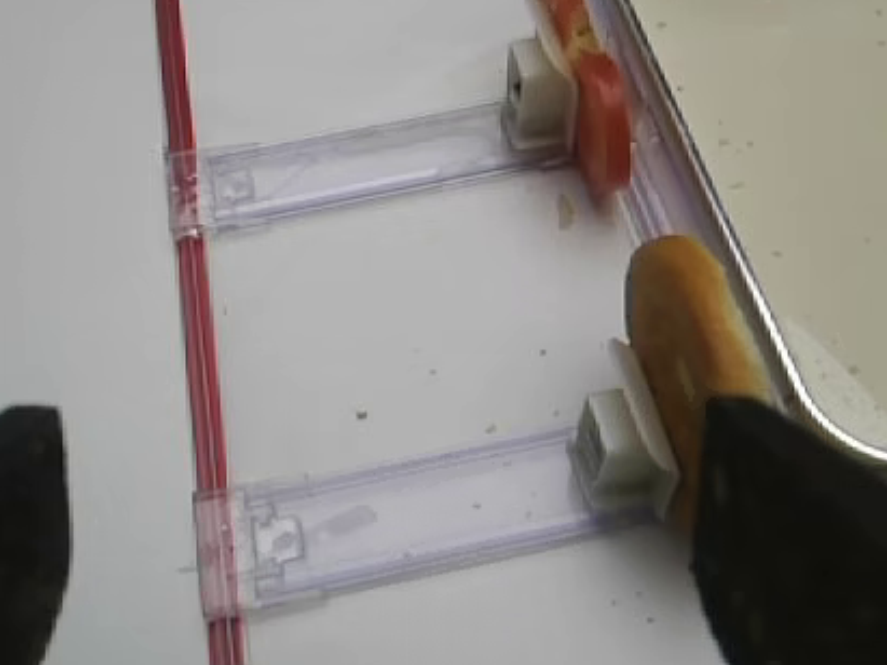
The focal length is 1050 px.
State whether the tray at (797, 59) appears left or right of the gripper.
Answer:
right
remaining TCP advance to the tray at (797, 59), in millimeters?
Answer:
310 millimeters
